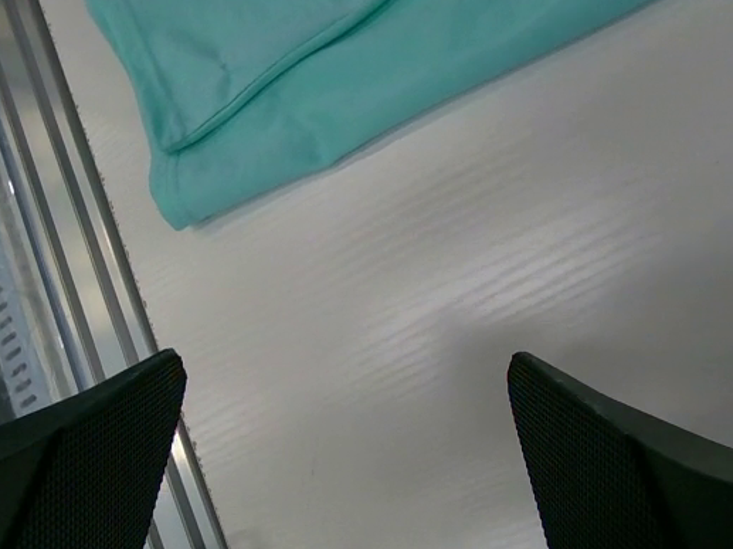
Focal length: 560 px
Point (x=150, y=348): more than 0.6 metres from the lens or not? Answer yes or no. No.
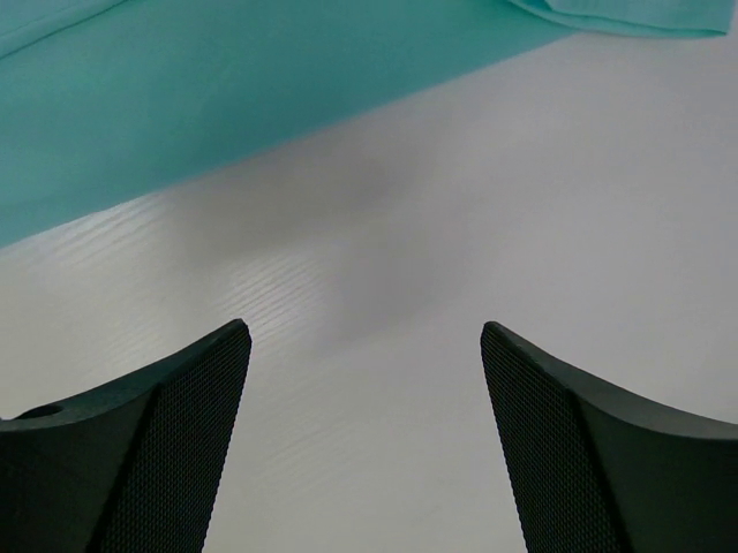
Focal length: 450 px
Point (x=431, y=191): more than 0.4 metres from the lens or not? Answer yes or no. No.
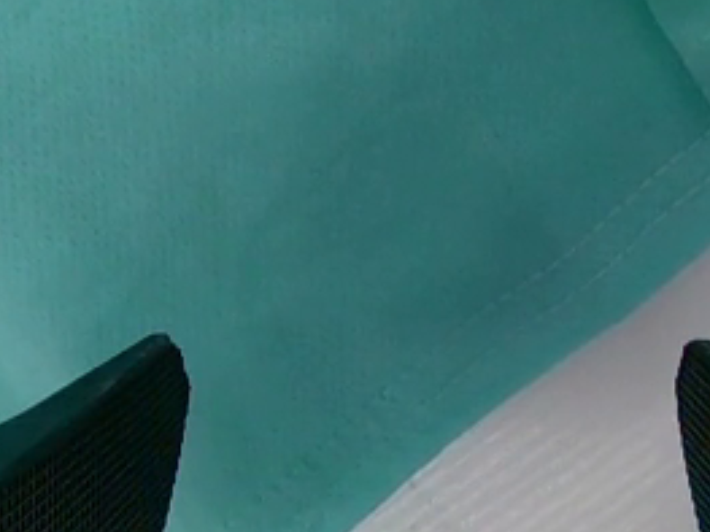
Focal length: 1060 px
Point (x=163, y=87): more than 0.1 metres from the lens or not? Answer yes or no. Yes.
